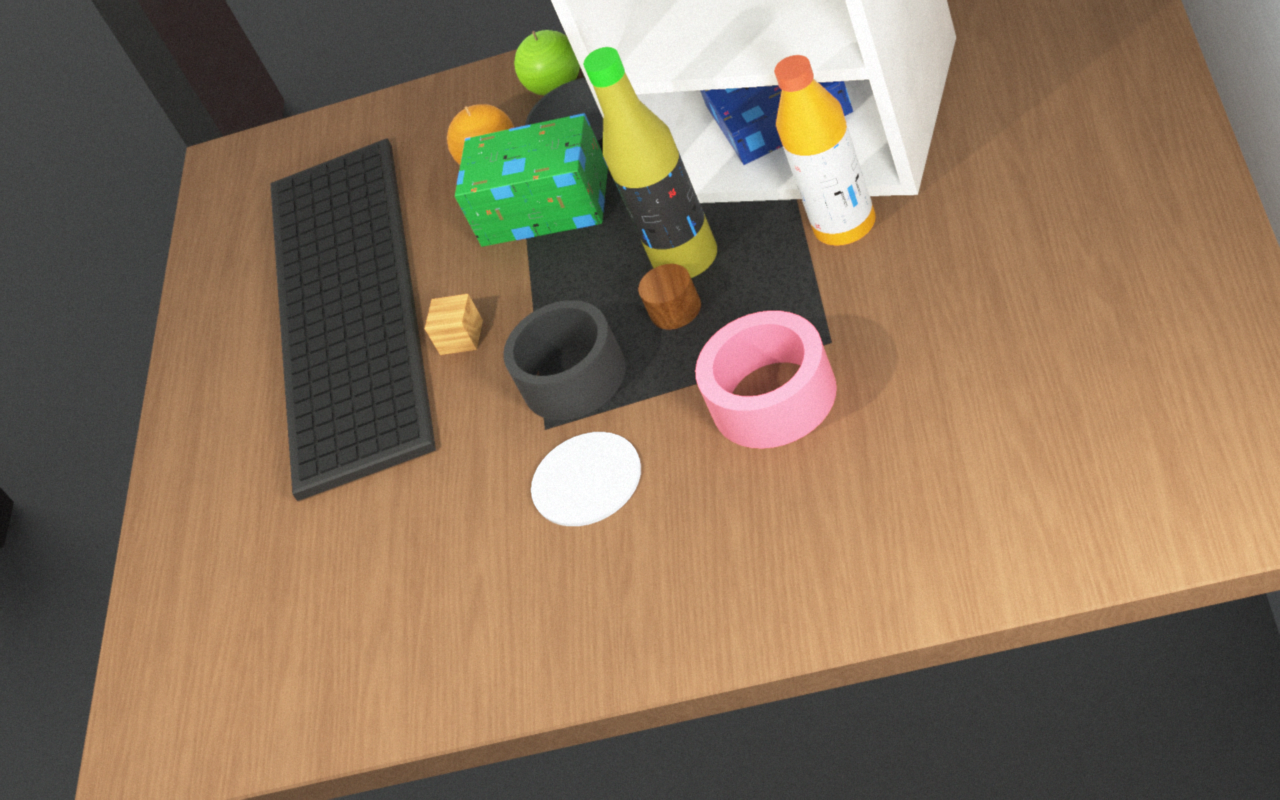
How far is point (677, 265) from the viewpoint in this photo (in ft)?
5.46

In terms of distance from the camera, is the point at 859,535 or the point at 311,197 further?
the point at 311,197

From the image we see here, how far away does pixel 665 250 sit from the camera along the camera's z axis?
1.67 metres

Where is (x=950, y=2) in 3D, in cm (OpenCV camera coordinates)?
(29.4, -37.7, 183.0)

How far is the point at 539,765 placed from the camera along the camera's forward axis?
257.2 cm

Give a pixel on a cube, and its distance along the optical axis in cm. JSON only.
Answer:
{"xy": [454, 324], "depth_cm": 170.4}

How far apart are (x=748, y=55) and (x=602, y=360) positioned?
0.29 metres

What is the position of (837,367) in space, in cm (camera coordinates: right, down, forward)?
(16.1, -2.7, 157.6)

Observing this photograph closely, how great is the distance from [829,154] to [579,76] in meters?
0.43

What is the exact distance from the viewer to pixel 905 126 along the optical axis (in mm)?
1640

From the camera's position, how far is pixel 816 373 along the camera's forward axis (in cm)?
151.6

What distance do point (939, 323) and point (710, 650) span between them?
1.123 ft

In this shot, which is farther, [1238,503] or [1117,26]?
[1117,26]

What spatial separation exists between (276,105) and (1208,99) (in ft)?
7.89

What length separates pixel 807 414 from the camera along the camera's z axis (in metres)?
1.53

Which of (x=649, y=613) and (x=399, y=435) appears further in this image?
(x=399, y=435)

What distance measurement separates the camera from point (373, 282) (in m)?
1.81

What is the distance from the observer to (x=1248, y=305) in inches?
58.42
